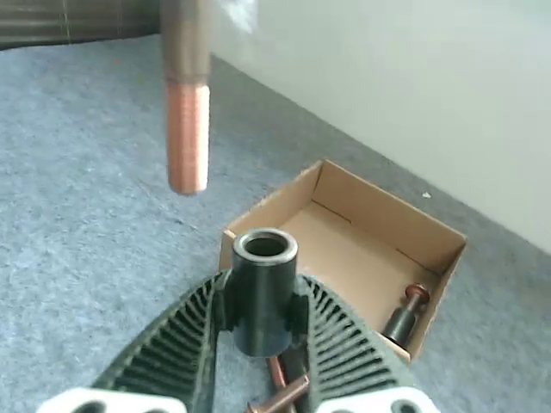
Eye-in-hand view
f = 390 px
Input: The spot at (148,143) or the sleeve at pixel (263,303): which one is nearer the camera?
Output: Going with the sleeve at pixel (263,303).
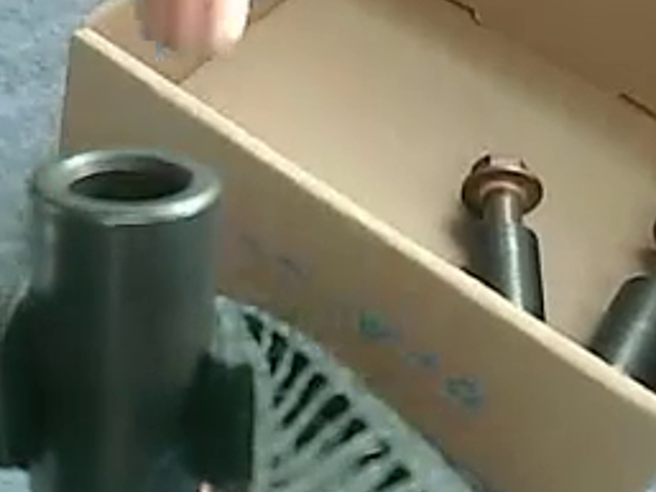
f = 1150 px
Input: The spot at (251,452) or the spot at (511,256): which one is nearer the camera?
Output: Going with the spot at (251,452).
